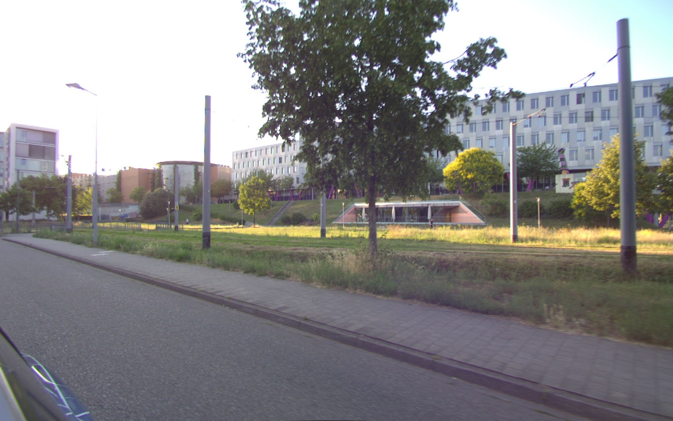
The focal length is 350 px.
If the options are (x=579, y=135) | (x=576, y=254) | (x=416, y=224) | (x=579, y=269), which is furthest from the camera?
(x=579, y=135)

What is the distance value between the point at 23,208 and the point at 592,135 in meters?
92.5

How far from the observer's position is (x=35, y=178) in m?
78.9

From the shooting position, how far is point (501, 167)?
62.0m

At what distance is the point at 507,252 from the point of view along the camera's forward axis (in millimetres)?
12055

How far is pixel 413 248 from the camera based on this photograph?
14.4 metres

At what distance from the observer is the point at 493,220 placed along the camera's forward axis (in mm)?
54887

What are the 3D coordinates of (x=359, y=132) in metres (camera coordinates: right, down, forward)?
(0.55, -1.45, 6.82)

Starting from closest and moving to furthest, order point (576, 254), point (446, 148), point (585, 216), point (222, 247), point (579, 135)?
point (446, 148)
point (576, 254)
point (222, 247)
point (585, 216)
point (579, 135)

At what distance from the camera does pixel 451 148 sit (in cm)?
783

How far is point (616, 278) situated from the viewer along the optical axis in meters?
7.48

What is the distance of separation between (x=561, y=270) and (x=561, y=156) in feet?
196

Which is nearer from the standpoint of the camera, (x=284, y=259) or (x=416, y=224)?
(x=284, y=259)

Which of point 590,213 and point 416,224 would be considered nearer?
point 590,213

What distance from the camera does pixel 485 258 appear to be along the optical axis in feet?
34.1

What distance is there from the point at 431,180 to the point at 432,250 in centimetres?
600

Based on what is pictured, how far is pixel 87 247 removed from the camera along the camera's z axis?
16.9m

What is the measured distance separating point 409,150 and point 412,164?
276 mm

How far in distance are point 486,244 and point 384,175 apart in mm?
11754

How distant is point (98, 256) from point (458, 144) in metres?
13.2

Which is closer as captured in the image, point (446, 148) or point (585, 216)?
point (446, 148)

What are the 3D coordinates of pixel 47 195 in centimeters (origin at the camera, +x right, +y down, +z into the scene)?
(-5433, -247, 6689)

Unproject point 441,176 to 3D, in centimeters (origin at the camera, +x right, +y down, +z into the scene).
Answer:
(227, -66, 721)
